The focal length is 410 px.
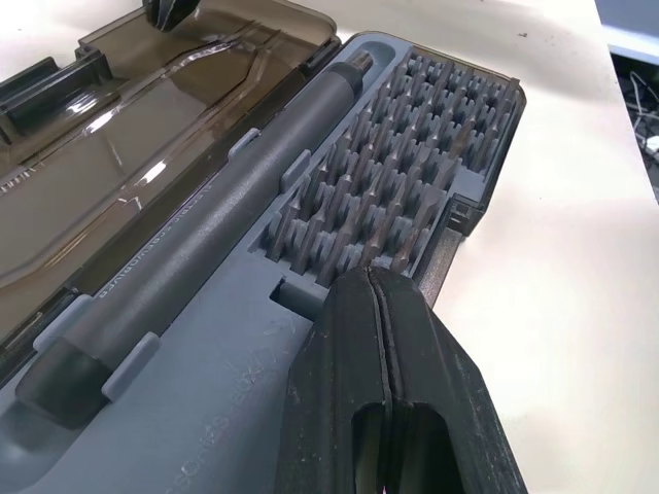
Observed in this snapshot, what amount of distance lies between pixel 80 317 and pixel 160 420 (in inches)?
1.13

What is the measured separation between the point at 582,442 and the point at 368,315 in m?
0.094

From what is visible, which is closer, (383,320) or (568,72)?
(383,320)

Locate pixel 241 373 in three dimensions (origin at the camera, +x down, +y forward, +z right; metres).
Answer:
(0.028, 0.092, -0.020)

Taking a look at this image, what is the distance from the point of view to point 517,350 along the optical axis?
133 millimetres

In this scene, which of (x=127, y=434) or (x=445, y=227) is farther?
(x=445, y=227)

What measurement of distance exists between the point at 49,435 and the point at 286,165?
87 mm

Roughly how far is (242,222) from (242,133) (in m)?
0.048

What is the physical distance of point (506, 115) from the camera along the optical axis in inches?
6.01

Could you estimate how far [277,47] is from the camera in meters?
0.186

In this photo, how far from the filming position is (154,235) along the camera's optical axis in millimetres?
114

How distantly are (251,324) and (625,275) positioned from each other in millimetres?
141

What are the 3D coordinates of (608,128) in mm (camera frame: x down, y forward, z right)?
(-61, 205, 140)

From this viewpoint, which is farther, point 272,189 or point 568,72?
point 568,72

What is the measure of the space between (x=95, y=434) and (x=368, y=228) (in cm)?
8.2

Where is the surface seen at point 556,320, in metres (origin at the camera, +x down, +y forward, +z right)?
(0.025, 0.141, 0.078)

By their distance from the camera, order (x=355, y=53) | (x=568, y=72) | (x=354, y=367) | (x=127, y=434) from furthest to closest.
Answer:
1. (x=568, y=72)
2. (x=355, y=53)
3. (x=127, y=434)
4. (x=354, y=367)

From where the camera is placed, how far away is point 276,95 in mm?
155

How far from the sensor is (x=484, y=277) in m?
0.148

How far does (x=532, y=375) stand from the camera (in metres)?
0.129

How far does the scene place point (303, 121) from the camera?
0.131 m

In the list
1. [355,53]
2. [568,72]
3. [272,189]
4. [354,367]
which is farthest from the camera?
[568,72]

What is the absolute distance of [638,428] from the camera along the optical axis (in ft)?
0.400
